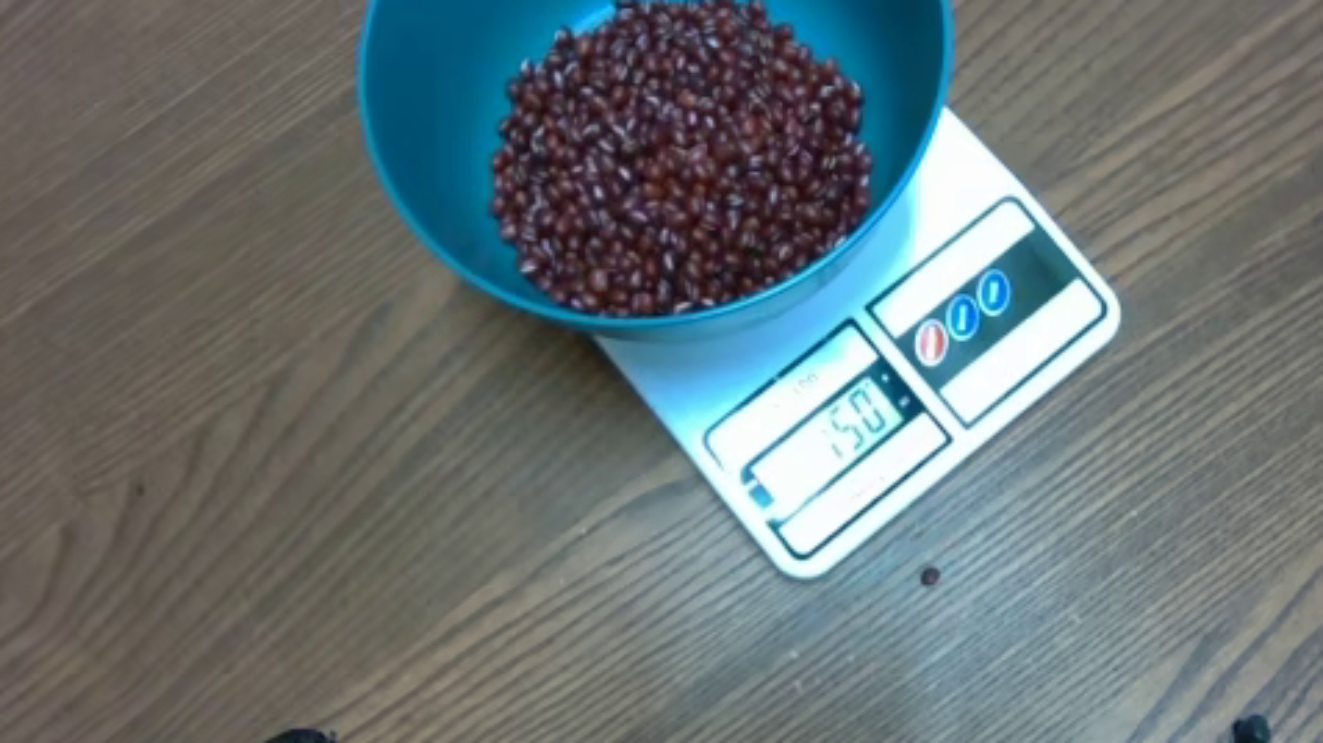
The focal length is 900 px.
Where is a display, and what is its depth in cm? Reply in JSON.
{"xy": [852, 422], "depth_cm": 31.0}
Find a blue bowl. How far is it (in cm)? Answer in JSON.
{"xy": [464, 18], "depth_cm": 28.9}
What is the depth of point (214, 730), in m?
0.318
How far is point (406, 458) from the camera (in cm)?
33.4
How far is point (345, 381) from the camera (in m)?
0.342
